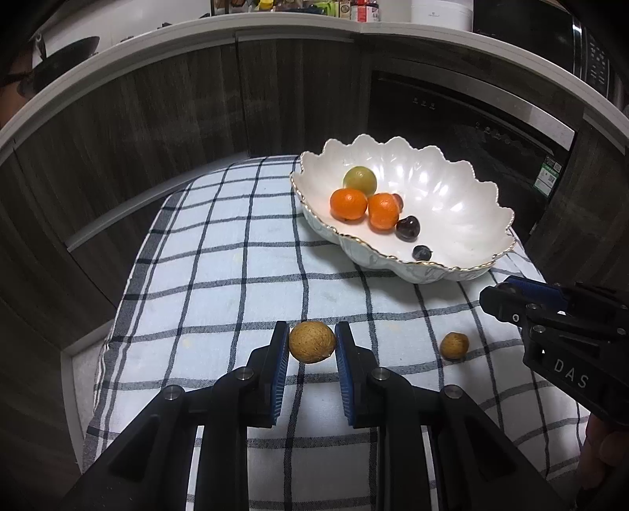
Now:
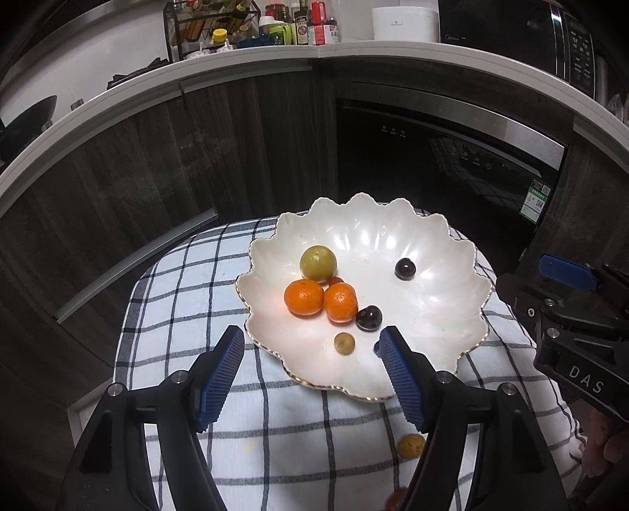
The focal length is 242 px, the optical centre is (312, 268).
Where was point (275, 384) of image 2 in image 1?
[317, 275]
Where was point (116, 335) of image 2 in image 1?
[128, 266]
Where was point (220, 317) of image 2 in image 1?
[260, 220]
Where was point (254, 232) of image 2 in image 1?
[294, 162]
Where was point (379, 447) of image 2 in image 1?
[423, 347]
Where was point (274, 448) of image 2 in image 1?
hidden
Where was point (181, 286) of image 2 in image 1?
[219, 197]
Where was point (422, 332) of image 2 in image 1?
[453, 250]
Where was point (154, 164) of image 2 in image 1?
[199, 100]
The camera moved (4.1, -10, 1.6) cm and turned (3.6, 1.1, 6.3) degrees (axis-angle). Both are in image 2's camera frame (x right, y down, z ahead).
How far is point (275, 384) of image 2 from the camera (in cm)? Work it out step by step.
Same point in image 1: (317, 275)
Lens distortion: too large to triangulate
Depth by eye ≈ 23.5 cm
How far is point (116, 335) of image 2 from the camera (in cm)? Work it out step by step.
Same point in image 1: (128, 266)
Lens distortion: too large to triangulate
Depth by eye ≈ 53.8 cm
